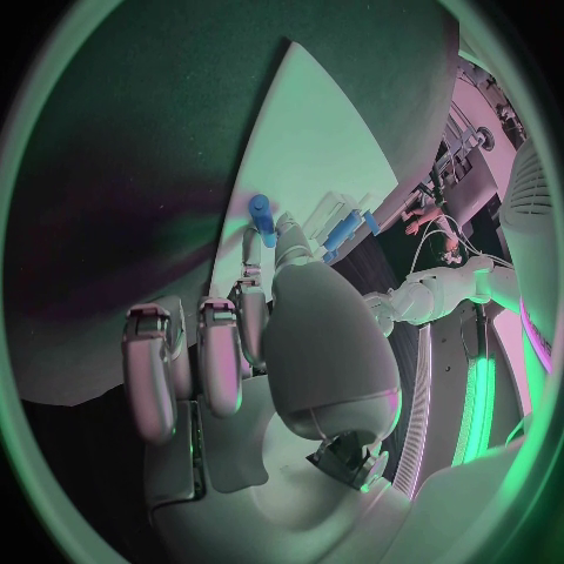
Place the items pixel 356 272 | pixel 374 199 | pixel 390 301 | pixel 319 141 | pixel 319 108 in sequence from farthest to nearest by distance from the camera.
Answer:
pixel 356 272 > pixel 390 301 > pixel 374 199 > pixel 319 141 > pixel 319 108

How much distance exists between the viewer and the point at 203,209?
8.9 centimetres

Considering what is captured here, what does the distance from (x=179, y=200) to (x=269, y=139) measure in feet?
0.183

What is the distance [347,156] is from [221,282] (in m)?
0.165

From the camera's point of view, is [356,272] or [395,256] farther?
[395,256]

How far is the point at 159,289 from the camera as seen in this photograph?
11.5 centimetres

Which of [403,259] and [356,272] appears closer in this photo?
[356,272]

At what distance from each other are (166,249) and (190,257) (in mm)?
24

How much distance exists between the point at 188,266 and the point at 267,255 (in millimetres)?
95

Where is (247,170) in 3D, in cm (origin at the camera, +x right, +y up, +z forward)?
(-1.7, 5.1, 8.2)

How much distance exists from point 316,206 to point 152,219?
150mm

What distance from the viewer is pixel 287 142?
8.1 centimetres

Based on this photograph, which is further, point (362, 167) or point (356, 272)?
point (356, 272)

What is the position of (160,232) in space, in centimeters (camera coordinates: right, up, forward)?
(-7.0, 2.4, 7.8)

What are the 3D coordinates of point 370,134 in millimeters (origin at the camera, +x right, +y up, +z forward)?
(86, 109, 107)

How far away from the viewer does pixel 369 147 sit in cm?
12.2

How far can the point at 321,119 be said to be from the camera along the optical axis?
0.077 metres

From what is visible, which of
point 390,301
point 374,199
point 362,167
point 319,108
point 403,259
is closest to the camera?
point 319,108

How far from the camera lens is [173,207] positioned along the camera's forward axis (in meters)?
0.073

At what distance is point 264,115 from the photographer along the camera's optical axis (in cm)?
6.1

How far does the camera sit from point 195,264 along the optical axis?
4.89 inches

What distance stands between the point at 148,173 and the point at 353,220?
0.202 meters

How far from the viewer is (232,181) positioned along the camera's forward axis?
0.086m
